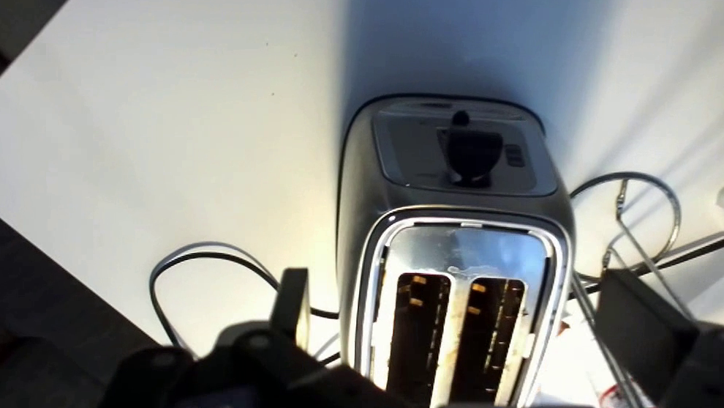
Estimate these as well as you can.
From where this photo was taken, how far away is the surface at 703,340? In metres, please. Number only.
=> 0.116
Figure out whether the surface at 64,387 or the surface at 692,297 is nearer the camera.
=> surface at 692,297
The surface at 164,379 vs the surface at 439,23, which is nearer the lens?
=> surface at 164,379
Who is nearer to the camera, the surface at 534,47 or the surface at 174,373?
=> surface at 174,373
